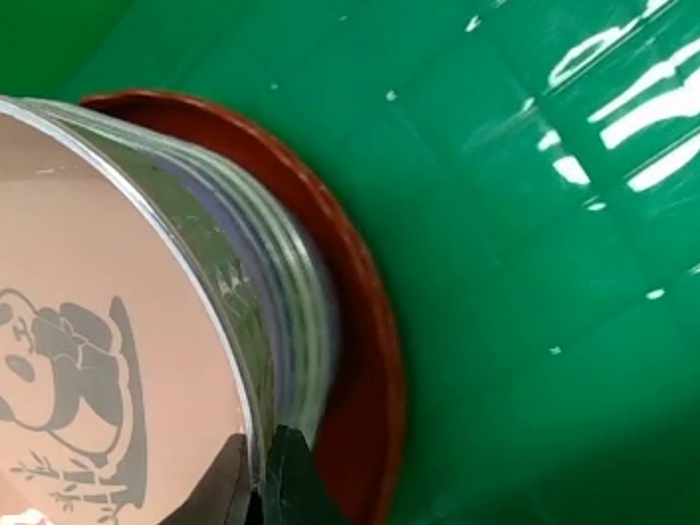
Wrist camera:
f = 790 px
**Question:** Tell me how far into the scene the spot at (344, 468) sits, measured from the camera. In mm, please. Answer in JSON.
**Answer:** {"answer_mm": 206}

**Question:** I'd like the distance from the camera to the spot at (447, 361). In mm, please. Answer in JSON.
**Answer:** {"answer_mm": 209}

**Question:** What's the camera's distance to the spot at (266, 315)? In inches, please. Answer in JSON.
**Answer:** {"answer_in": 6.0}

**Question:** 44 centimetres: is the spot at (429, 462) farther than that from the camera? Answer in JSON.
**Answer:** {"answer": false}

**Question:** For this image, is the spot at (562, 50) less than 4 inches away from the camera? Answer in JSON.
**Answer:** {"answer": false}

